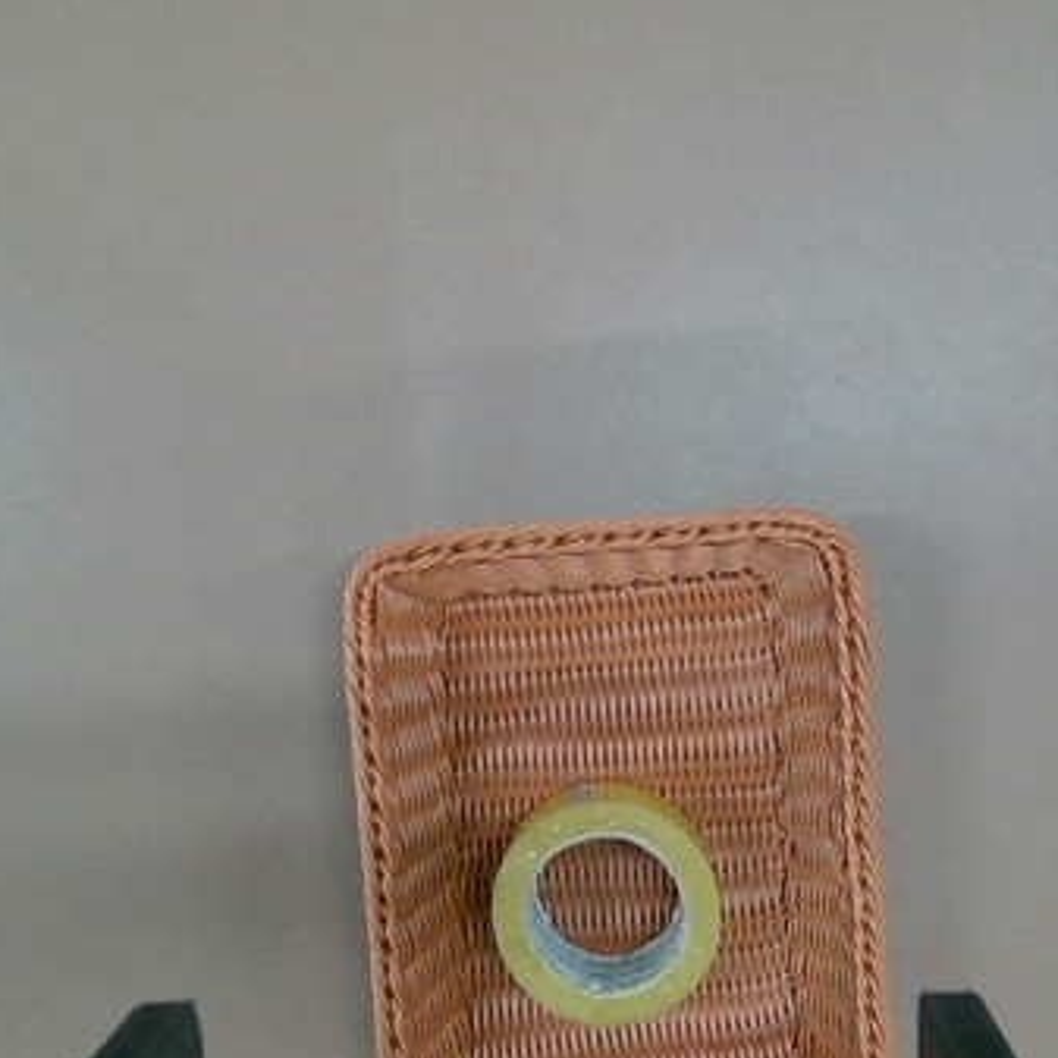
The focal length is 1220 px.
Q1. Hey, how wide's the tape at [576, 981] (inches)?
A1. 4.3in

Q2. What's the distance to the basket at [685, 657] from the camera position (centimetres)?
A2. 62.8cm

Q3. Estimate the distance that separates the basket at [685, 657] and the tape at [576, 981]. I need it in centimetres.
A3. 17.0cm

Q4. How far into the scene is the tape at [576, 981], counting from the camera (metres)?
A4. 0.603m

